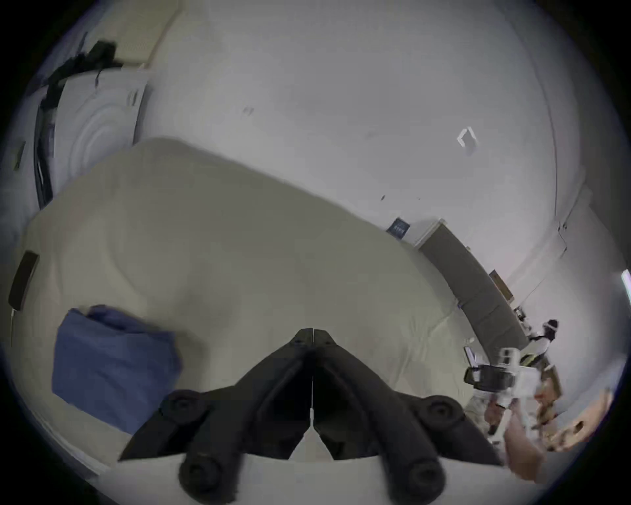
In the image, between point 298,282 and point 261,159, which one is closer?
point 298,282

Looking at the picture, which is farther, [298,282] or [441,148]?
[441,148]

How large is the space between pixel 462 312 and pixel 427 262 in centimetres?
49.6

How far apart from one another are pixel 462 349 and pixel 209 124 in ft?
5.927

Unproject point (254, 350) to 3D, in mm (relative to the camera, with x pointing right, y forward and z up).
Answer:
(-113, 302, -180)

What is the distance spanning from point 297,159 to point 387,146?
550 mm

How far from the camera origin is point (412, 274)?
1.064 metres

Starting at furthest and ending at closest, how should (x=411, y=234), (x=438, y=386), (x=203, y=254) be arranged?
(x=411, y=234), (x=438, y=386), (x=203, y=254)

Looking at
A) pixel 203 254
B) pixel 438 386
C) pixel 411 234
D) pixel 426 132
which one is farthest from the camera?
pixel 411 234

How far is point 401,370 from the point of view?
0.443 meters

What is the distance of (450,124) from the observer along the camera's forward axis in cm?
85.3

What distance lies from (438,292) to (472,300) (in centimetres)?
25.0

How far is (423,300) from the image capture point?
86.9 centimetres

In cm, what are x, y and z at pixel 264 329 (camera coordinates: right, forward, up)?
(-10.3, 34.5, -15.4)

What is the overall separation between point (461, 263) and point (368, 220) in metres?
0.758

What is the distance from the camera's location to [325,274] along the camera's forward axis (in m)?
0.599

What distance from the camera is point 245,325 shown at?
1.086 feet

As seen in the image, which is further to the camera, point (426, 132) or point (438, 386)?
point (426, 132)

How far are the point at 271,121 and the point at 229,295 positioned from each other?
0.883m

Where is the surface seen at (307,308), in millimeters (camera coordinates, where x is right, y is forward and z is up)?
(-21, 450, -136)

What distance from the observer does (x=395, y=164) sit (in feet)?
3.431

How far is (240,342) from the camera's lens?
299mm

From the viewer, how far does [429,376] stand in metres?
0.473
